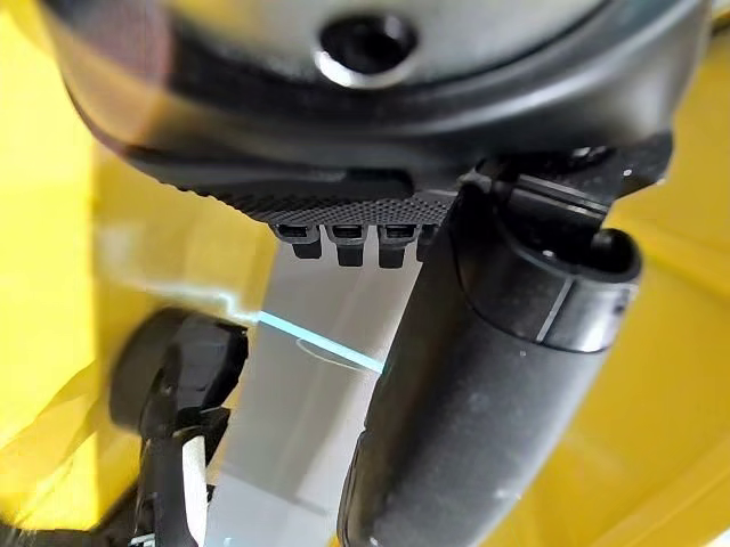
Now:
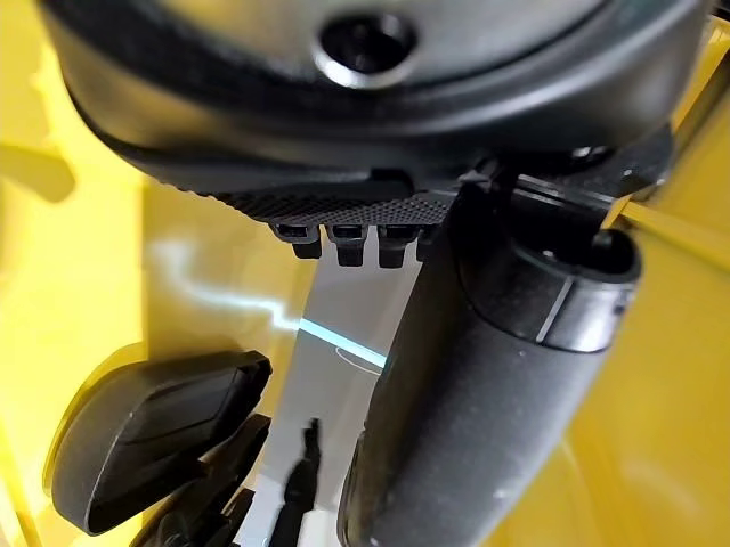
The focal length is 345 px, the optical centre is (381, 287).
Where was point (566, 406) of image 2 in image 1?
on the gripper
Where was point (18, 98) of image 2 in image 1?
out of view
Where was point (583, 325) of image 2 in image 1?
on the gripper
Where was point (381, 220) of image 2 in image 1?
on the gripper
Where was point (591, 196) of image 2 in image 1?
on the gripper
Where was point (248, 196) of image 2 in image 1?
on the gripper
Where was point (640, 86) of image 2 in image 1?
on the gripper
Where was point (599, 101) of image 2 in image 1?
on the gripper
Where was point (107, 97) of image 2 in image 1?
on the gripper
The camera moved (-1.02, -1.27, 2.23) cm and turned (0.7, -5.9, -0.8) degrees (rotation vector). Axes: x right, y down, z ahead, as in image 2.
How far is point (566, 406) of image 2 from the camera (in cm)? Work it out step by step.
Match in image 1: it moves with the camera, so can't triangulate
Depth ≈ 5.6 cm
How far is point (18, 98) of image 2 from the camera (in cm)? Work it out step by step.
Match in image 1: out of view, so can't triangulate
Depth ≈ 13.3 cm
